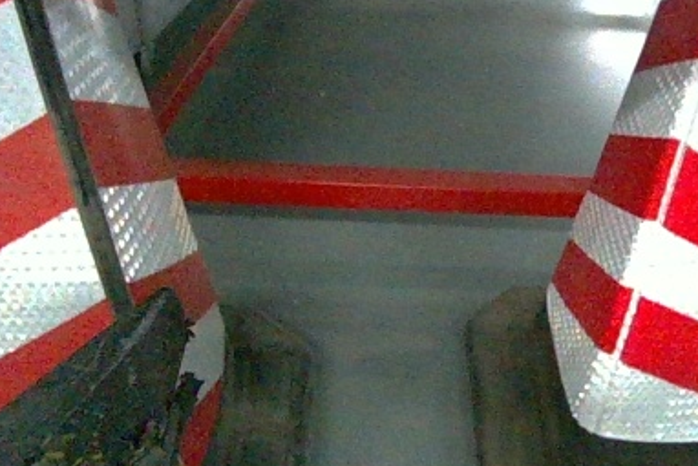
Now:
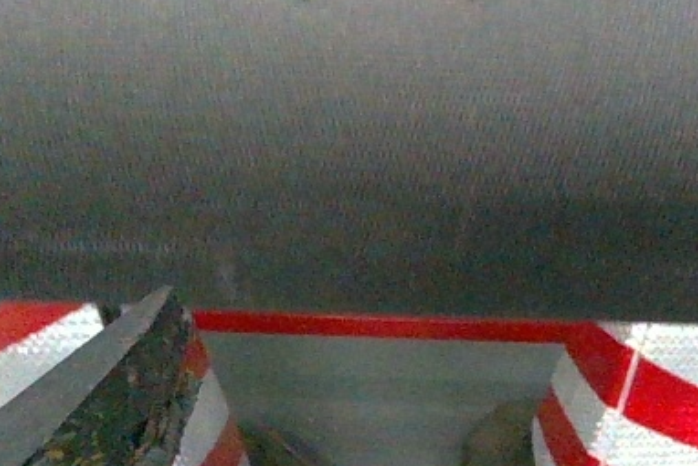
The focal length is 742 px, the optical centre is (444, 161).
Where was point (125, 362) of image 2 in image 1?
on the gripper
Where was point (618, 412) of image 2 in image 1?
[657, 223]
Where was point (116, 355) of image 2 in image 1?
on the gripper
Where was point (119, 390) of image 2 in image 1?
on the gripper
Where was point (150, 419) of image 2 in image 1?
on the gripper
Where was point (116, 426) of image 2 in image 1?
on the gripper
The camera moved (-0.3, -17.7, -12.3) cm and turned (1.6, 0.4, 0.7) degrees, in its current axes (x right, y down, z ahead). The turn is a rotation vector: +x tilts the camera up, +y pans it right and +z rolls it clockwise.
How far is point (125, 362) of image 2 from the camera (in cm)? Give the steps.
Match in image 1: it moves with the camera, so can't triangulate
Depth: about 8.1 cm
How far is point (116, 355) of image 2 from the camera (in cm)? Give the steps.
Match in image 1: it moves with the camera, so can't triangulate
Depth: about 8.2 cm
